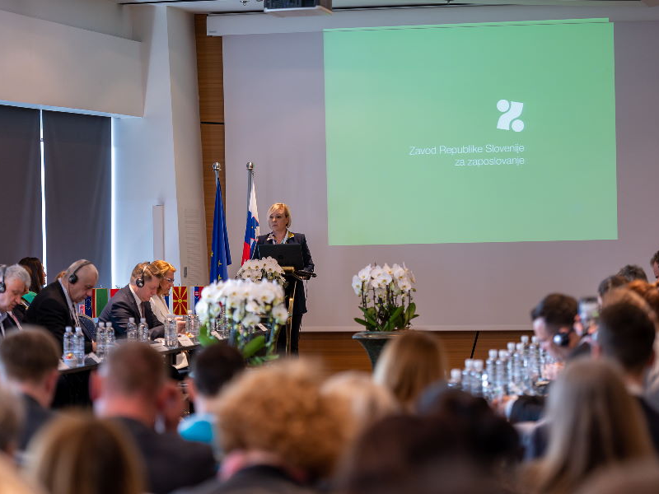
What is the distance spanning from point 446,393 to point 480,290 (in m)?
14.0

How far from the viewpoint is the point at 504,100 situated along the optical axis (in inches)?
724

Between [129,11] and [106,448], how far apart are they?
15913mm

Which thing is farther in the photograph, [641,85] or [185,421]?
[641,85]

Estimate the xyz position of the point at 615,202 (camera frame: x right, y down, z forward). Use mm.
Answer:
(2858, -440, 18145)

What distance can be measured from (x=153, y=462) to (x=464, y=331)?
13743mm

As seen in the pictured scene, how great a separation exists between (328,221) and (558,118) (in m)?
2.59

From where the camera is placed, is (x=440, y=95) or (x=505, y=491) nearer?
(x=505, y=491)

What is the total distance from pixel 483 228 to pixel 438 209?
0.50m

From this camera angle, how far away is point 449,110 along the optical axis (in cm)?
1847

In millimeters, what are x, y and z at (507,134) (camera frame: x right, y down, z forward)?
(1792, -1135, 18335)

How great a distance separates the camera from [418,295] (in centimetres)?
1862

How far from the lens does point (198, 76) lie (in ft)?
62.9

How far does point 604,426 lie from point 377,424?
122 centimetres

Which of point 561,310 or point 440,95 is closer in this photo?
point 561,310

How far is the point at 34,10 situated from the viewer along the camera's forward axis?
16500 mm

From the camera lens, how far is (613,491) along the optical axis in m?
1.81

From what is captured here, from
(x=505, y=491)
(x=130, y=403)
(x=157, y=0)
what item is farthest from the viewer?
(x=157, y=0)

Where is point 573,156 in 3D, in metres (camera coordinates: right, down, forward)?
(2.45, -0.90, 18.22)

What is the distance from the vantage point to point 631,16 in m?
18.0

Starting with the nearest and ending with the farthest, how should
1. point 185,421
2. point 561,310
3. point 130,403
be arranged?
point 130,403
point 185,421
point 561,310

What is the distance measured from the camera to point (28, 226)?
16.9 metres

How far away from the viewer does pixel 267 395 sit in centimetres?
377
